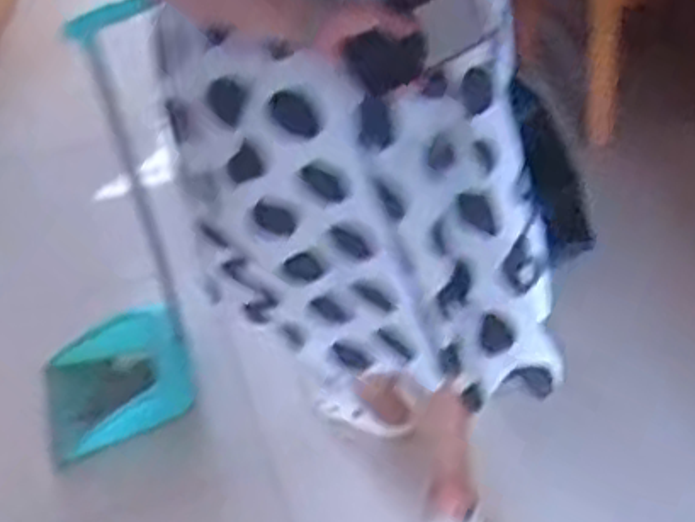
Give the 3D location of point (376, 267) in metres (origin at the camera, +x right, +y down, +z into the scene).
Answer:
(0.036, 0.008, 1.299)

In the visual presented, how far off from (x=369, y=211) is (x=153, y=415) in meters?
0.781

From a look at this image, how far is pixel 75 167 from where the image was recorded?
8.033 ft

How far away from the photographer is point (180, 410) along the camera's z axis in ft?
5.993

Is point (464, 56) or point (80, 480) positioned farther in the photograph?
point (80, 480)

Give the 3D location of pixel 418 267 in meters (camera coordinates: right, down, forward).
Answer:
(0.089, 0.008, 1.278)

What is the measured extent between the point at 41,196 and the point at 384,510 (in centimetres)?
122.9

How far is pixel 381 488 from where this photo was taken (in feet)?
5.649

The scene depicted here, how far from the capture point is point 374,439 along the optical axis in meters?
1.782

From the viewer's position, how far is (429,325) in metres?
1.344

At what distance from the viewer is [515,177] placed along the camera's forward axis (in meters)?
1.323

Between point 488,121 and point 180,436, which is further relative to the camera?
point 180,436

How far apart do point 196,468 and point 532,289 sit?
0.683m

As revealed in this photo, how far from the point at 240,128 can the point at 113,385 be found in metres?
0.855

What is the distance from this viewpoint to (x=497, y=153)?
50.23 inches

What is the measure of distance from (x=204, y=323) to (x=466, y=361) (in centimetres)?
61.2

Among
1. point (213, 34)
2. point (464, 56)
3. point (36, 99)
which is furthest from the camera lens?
point (36, 99)

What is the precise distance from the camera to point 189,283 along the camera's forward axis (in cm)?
181.5

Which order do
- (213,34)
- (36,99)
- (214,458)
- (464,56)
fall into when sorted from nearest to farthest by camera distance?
1. (213,34)
2. (464,56)
3. (214,458)
4. (36,99)

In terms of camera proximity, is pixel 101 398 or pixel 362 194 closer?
pixel 362 194

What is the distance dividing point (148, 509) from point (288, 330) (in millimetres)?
455

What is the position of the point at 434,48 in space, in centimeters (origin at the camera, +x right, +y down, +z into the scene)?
(9.5, -23.4, 113.1)

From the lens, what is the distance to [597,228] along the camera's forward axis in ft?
7.687
